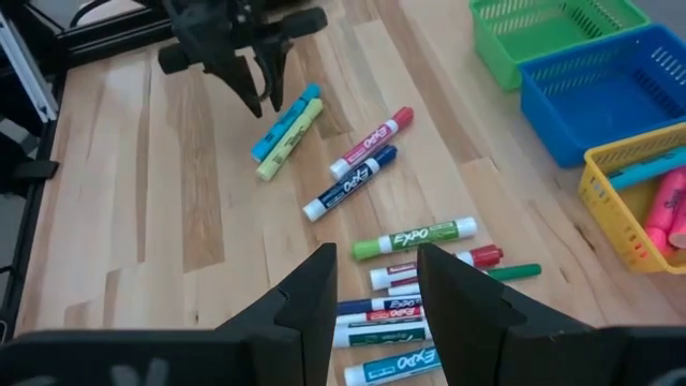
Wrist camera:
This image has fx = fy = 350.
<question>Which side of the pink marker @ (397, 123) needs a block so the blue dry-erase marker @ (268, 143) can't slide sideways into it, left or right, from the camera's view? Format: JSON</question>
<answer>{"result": "left"}</answer>
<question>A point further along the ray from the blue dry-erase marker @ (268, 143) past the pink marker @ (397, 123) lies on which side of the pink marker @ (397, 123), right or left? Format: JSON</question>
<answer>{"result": "right"}</answer>
